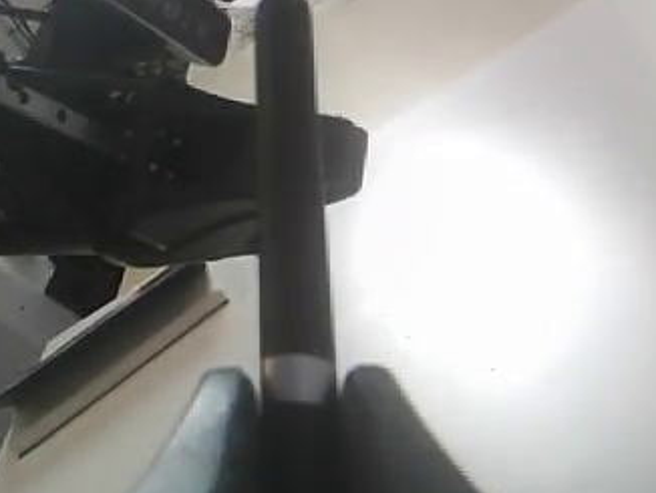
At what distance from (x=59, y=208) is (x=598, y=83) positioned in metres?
0.540

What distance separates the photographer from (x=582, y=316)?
528 mm

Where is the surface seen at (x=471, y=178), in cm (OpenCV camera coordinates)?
(11.1, -5.3, 76.9)

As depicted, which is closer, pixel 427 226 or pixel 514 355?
pixel 514 355

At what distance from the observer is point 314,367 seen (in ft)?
0.371

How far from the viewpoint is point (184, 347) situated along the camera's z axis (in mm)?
825

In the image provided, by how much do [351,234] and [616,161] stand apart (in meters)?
0.240

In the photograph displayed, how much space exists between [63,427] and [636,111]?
1.699 feet

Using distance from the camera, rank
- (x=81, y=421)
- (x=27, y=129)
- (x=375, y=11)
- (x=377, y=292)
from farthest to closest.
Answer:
(x=375, y=11)
(x=81, y=421)
(x=377, y=292)
(x=27, y=129)

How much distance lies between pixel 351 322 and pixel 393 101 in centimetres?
44.6

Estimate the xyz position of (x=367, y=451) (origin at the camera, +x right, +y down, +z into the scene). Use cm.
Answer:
(0.4, 2.0, 9.7)

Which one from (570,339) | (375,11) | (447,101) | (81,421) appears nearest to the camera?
(570,339)

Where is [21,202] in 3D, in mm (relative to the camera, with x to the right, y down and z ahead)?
(-110, -16, 350)

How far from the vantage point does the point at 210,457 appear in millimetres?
96

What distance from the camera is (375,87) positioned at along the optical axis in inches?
45.78

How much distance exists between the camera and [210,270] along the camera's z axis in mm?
948

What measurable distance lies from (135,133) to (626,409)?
0.829ft

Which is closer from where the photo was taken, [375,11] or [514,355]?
[514,355]

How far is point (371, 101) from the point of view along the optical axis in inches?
44.24

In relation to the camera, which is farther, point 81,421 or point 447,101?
point 447,101

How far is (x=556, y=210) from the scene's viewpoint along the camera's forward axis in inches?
25.36

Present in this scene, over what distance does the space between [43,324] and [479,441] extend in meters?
1.204

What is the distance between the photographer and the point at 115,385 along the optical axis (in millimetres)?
841
